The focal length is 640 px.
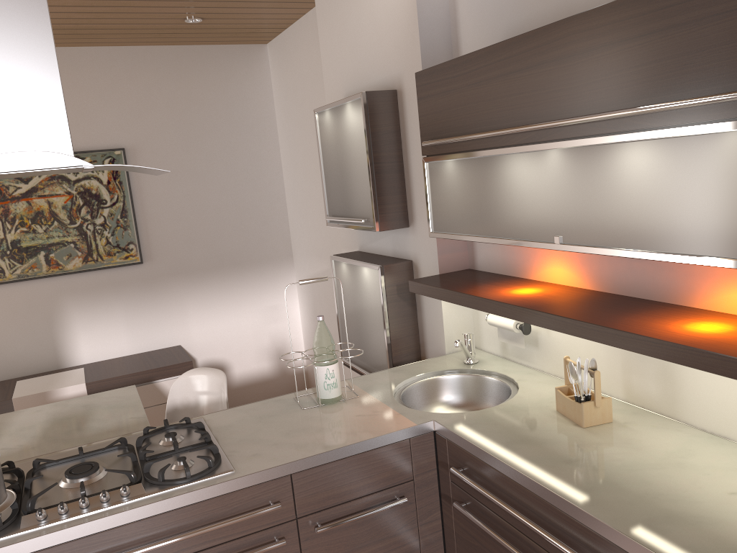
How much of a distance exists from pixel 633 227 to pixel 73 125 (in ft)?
12.6

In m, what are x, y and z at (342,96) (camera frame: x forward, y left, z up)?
(3.29, 0.14, 0.93)

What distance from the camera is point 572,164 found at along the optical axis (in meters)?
1.67

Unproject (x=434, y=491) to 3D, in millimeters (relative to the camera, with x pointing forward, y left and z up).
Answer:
(2095, -216, -705)

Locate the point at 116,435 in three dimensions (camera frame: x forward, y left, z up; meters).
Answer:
(2.62, 1.03, -0.65)

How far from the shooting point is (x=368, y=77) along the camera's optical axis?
299 cm

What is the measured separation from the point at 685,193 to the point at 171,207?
3805 mm

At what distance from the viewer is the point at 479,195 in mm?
2066

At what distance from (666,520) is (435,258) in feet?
4.88

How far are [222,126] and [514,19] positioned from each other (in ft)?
9.43

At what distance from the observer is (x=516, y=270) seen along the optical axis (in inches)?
96.6

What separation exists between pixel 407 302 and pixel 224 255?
2241 millimetres

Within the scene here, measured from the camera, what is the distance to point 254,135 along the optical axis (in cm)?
474

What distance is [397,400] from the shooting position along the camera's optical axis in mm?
2309

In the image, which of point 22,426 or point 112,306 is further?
point 112,306

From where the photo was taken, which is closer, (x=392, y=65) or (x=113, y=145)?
(x=392, y=65)

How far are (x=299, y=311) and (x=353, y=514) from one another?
3141 mm

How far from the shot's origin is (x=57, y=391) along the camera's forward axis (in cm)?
386

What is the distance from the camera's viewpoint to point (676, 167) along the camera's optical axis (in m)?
1.39

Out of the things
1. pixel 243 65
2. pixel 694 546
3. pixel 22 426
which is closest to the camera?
pixel 694 546

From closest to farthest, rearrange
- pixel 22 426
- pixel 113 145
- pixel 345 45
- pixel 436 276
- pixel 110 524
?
pixel 110 524
pixel 436 276
pixel 22 426
pixel 345 45
pixel 113 145

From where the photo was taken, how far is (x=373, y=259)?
3.04 m

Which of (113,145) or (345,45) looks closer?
(345,45)
